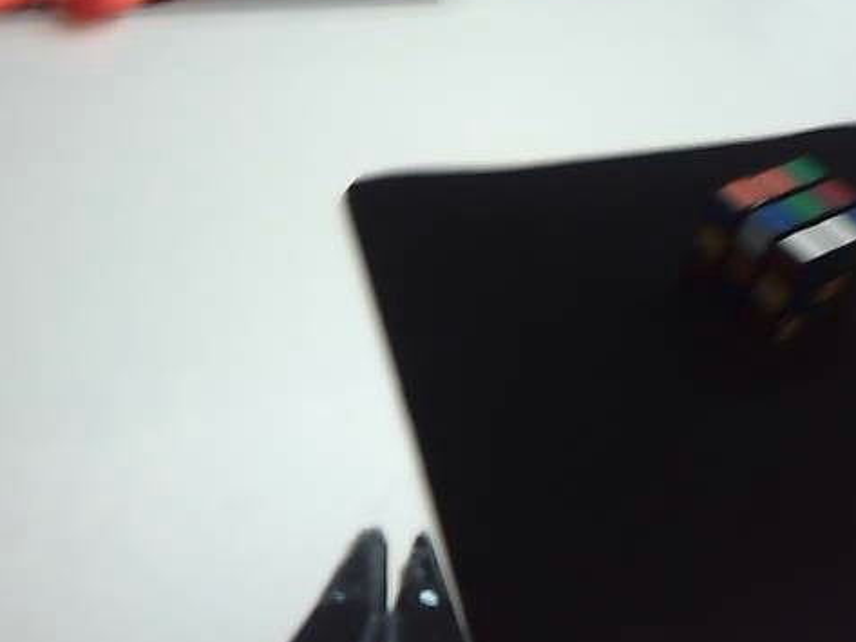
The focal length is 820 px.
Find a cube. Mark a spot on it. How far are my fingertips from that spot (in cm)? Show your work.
Where the fingertips would meet: pixel (396, 566), depth ≈ 9.5 cm
Cube: pixel (784, 239), depth ≈ 35.9 cm
Ahead = object depth − fingertip depth = 35.9 − 9.5 = 26.4 cm
Right of the fingertips ≈ 14.3 cm
Down from the fingertips ≈ -3.7 cm
Distance = √(ahead² + right² + down²) = √(26.4² + 14.3² + (-3.7)²) = 30.3 cm
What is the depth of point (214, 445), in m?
0.33
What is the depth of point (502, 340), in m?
0.38
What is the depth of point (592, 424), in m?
0.35
